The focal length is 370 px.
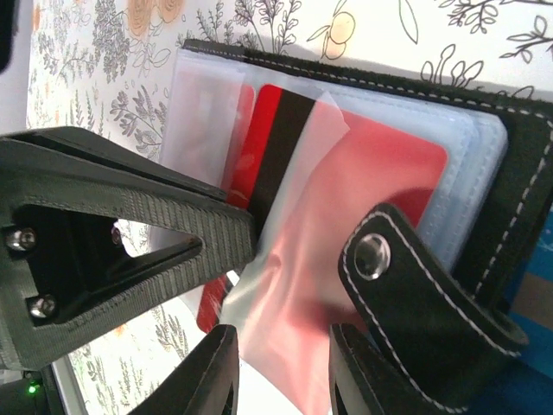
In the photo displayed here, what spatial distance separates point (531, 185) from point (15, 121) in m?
0.615

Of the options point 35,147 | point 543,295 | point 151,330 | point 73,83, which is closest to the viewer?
point 543,295

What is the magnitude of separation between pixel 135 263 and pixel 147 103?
0.371 ft

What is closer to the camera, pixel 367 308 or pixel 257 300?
pixel 367 308

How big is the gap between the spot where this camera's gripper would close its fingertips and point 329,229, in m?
0.031

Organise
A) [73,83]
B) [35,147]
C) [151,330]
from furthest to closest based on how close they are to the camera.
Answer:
[73,83], [151,330], [35,147]

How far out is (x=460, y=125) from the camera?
0.076 meters

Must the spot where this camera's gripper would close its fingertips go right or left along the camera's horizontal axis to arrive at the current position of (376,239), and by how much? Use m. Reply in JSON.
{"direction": "right", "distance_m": 0.018}

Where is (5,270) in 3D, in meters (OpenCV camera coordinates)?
(-0.073, 0.017, 0.100)

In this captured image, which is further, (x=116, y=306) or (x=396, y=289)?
(x=116, y=306)

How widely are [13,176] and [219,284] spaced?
0.220ft

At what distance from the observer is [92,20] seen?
283 millimetres

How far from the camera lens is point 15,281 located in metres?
0.102

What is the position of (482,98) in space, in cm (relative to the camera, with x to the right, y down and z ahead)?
(4.3, -2.3, 7.7)

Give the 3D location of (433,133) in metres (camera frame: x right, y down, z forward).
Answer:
(0.034, -0.016, 0.080)

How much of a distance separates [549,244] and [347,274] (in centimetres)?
3.9

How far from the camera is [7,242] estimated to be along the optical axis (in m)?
0.099

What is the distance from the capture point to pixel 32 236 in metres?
0.103

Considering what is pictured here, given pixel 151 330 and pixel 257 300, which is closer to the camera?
pixel 257 300

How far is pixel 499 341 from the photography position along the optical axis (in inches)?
2.47

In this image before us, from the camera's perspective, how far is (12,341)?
10.6 centimetres

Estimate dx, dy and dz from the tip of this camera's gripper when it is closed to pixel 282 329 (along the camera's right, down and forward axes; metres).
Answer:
(-0.002, 0.002, 0.015)

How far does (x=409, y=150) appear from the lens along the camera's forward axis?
84 mm

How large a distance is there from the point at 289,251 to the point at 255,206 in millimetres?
19

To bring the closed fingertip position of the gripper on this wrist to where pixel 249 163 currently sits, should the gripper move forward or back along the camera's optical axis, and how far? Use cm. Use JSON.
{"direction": "forward", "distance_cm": 2.5}

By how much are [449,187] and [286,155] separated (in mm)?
46

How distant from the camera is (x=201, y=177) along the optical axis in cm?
14.5
